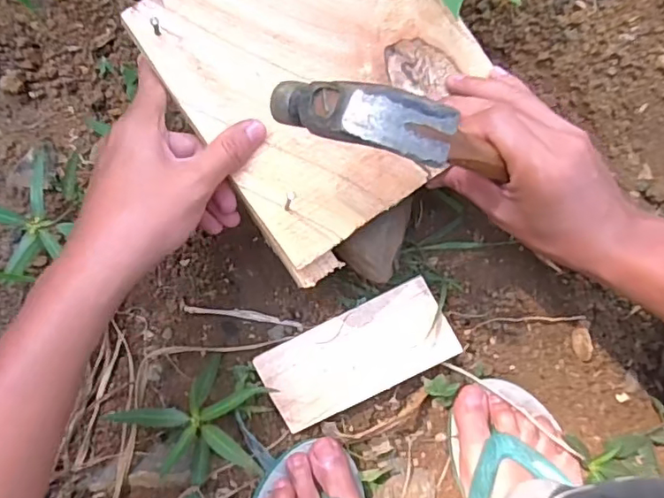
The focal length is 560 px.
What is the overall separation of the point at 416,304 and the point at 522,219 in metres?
0.130

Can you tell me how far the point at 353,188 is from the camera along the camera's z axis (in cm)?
37.5

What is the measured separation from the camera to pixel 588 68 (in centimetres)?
42.5

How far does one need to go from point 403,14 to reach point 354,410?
1.040 feet

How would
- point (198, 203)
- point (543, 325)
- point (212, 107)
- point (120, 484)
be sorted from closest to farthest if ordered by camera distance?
point (198, 203) < point (212, 107) < point (120, 484) < point (543, 325)

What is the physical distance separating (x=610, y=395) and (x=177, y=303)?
1.274ft

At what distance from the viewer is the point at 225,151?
1.131 ft

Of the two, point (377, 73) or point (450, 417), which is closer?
point (377, 73)

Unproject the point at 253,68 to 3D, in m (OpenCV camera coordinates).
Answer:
(-0.051, -0.118, 0.373)

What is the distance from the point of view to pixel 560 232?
1.154 feet

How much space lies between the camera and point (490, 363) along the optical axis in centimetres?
49.0

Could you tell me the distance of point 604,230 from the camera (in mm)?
352

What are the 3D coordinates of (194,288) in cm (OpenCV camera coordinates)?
(-11.6, 3.4, 47.7)

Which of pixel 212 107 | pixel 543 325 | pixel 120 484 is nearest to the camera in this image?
pixel 212 107

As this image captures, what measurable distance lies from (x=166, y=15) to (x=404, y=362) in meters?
0.309

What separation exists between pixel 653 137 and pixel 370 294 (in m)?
0.259

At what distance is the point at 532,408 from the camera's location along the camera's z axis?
48.9 centimetres

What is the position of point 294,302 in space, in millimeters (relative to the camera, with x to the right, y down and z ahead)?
(-31, 46, 479)

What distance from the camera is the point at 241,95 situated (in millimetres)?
369

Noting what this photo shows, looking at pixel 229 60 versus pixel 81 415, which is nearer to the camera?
pixel 229 60

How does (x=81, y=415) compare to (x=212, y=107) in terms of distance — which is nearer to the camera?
(x=212, y=107)

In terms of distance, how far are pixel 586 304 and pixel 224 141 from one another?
33.2 cm

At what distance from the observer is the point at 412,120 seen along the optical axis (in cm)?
25.2
